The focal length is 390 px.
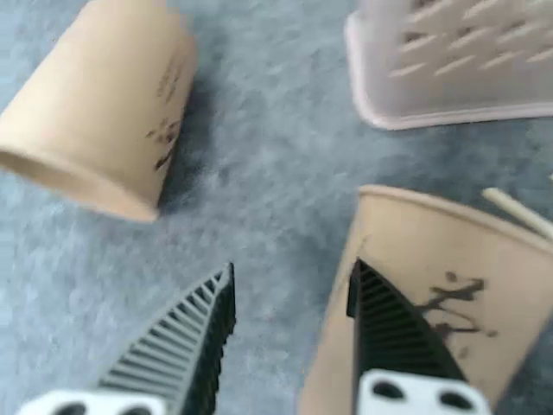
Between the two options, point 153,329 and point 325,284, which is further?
point 325,284

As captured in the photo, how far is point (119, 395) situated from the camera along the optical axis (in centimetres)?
7.4

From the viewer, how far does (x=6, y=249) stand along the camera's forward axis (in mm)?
199

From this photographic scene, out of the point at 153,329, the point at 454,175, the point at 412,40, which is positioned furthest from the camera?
the point at 454,175

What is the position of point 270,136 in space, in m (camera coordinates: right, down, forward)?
(-0.003, -0.035, 0.188)

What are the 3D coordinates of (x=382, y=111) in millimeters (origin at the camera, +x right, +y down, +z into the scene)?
(46, -43, 170)

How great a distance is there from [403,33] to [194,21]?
0.131m

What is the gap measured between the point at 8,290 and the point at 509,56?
0.779 feet

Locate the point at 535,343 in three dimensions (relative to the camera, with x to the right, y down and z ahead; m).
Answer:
(0.103, 0.053, 0.155)

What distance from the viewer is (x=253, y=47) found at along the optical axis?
0.199 m

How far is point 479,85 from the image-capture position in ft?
0.485

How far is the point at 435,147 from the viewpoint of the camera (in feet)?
0.574

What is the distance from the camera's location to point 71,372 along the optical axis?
0.594ft

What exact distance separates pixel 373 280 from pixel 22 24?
9.60 inches

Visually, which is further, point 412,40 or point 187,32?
point 187,32

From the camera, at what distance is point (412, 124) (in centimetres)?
17.5

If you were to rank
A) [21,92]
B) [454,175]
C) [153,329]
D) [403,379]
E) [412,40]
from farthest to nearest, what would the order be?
1. [454,175]
2. [21,92]
3. [412,40]
4. [153,329]
5. [403,379]

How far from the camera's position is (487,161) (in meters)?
0.171

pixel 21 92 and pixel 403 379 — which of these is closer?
pixel 403 379

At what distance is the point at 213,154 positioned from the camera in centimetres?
19.1

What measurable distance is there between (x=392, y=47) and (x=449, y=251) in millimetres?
66

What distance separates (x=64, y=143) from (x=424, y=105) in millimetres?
139

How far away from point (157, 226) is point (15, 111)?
75 millimetres
